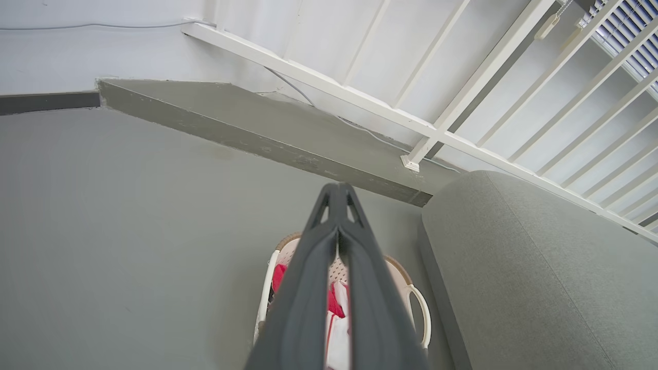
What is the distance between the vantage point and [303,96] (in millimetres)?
987

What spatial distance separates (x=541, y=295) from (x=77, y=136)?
0.977 meters

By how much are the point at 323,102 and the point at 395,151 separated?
1.168 feet

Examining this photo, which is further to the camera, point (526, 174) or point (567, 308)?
point (526, 174)

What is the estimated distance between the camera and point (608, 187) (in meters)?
1.100

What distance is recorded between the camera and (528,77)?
93.7 centimetres

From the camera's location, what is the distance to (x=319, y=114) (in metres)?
0.983

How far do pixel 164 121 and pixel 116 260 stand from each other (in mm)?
398

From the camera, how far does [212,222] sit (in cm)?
54.8

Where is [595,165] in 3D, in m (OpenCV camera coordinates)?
(1.144, -0.050, 1.019)

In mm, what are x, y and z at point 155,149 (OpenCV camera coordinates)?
(-429, -69, 619)

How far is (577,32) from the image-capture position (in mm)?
738

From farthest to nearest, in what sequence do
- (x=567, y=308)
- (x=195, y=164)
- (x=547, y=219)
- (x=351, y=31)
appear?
(x=351, y=31) > (x=195, y=164) > (x=547, y=219) > (x=567, y=308)

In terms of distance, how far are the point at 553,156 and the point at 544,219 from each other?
769 mm

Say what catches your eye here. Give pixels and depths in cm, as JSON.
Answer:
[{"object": "laundry basket", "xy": [426, 318], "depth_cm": 41.9}]

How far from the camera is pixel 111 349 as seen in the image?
340 millimetres

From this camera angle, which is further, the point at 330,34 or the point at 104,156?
the point at 330,34

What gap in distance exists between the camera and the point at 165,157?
0.613m
